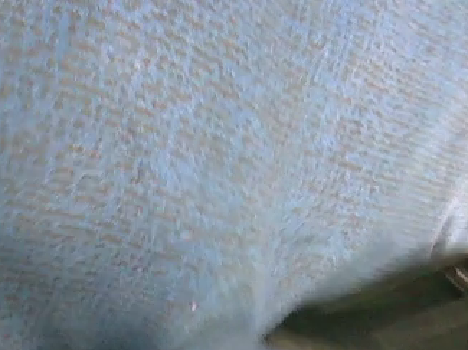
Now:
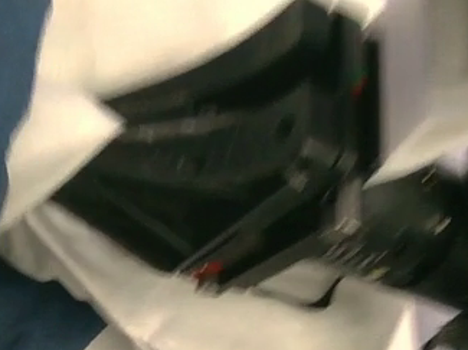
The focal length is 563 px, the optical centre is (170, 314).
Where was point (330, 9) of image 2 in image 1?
moved
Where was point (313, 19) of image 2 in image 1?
moved
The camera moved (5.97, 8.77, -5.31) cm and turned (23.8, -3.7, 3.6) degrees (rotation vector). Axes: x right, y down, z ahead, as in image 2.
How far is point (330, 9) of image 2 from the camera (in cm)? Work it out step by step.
Match in image 1: it moved, so can't triangulate
Depth by eye ≈ 17.2 cm
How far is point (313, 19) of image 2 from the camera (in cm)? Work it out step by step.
Match in image 1: it moved, so can't triangulate
Depth by eye ≈ 16.7 cm
